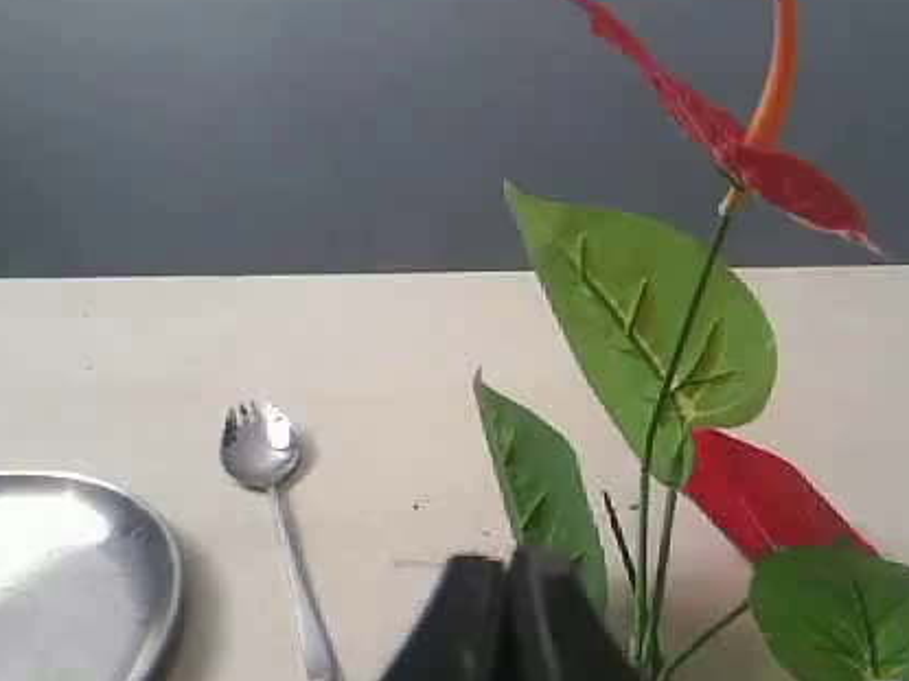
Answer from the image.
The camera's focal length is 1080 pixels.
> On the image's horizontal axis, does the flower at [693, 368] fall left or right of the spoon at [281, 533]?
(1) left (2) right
(2)
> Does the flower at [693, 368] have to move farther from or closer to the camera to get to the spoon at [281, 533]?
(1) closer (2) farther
(2)
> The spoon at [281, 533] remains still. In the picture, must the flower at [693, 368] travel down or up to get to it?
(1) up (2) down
(2)
